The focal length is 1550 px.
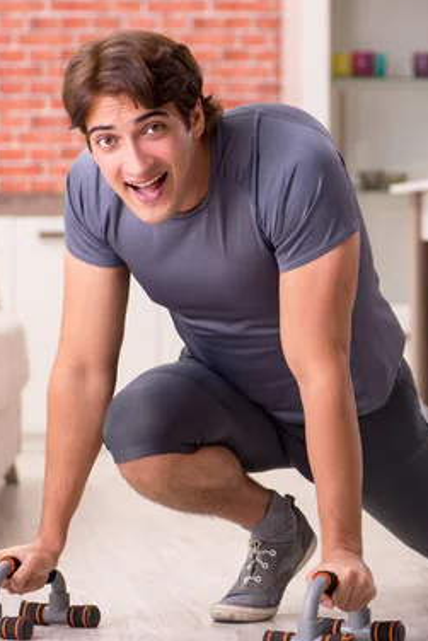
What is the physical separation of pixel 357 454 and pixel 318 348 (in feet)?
0.52

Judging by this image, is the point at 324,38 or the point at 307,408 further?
the point at 324,38

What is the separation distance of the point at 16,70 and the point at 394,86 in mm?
1429

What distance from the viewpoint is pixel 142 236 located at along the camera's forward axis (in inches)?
90.3

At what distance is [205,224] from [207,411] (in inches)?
12.2

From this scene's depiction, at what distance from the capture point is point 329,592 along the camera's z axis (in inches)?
83.3

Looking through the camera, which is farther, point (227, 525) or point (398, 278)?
point (398, 278)

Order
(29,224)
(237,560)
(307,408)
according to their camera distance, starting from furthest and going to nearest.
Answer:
(29,224)
(237,560)
(307,408)

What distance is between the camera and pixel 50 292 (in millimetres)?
5345

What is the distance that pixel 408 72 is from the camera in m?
5.60

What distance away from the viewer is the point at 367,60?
5536 mm

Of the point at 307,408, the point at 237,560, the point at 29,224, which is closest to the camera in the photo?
the point at 307,408

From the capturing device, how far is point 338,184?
2197 mm

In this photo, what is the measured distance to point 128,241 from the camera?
2310 millimetres

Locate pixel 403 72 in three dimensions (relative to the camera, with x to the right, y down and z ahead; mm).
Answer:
(688, -903, 5608)

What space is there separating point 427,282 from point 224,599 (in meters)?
1.93

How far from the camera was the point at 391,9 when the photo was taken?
553cm

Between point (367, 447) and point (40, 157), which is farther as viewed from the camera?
point (40, 157)

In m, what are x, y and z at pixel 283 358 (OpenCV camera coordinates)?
(0.11, 0.06, 2.40)

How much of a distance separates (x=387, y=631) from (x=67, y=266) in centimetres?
74

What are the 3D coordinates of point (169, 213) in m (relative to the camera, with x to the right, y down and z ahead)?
(-0.06, -0.15, 2.19)

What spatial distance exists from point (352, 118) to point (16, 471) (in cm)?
193

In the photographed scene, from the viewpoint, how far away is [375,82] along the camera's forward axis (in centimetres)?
558
